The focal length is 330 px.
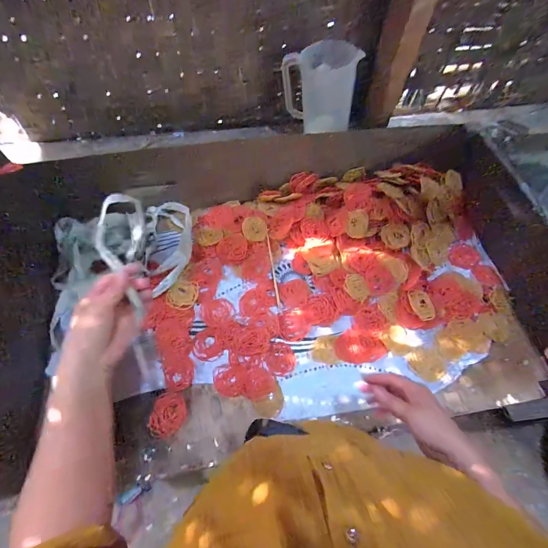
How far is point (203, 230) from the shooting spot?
2.399 feet

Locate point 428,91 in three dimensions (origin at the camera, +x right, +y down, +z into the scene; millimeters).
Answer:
(389, -460, 820)

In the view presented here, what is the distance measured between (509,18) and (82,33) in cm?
90.5

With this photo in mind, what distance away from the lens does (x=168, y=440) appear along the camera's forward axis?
0.54m

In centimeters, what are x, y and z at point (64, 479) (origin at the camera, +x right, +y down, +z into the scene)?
(-19.9, 19.6, 31.0)

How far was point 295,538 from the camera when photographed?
220mm

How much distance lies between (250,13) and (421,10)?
0.30 metres

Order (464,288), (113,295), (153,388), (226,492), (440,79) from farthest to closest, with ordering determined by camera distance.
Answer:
(440,79)
(464,288)
(153,388)
(113,295)
(226,492)

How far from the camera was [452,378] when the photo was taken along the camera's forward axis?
60.3cm

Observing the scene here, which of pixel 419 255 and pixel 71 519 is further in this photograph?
pixel 419 255

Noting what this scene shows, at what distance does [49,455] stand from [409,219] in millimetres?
721

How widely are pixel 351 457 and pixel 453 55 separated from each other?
2.904 feet

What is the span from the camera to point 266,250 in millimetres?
720

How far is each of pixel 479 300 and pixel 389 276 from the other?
18.6 cm

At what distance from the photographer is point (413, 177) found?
0.74 meters

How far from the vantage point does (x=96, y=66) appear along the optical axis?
63.2 centimetres

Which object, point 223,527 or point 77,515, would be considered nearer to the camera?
point 223,527

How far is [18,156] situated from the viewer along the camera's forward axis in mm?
729

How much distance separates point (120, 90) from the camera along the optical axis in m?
0.69

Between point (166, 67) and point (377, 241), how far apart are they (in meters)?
0.56

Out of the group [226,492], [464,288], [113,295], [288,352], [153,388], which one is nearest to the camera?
[226,492]

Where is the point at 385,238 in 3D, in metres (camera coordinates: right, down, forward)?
(0.247, -0.080, 0.721)
